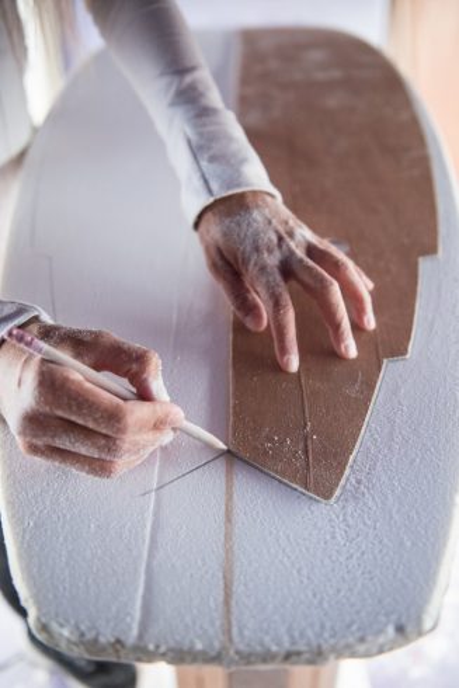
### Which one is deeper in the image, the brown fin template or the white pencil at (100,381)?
The brown fin template.

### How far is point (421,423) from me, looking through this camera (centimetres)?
Approx. 88.2 centimeters.

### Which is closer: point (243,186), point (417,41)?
Point (243,186).

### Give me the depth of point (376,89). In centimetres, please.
Approx. 124.0 centimeters.

